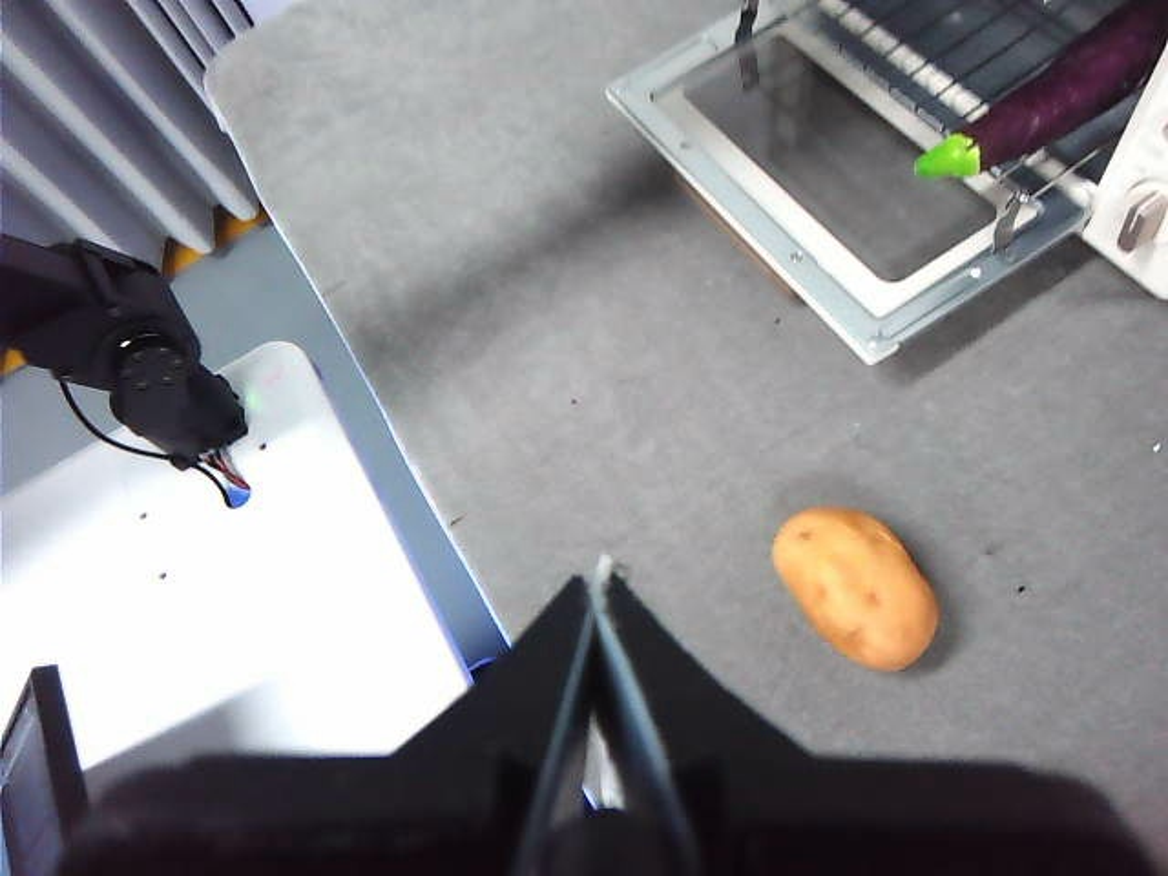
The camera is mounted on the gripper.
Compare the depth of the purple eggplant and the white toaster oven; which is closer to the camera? the purple eggplant
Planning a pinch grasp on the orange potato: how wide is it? ~5.9 centimeters
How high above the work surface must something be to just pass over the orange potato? ~5.2 centimeters
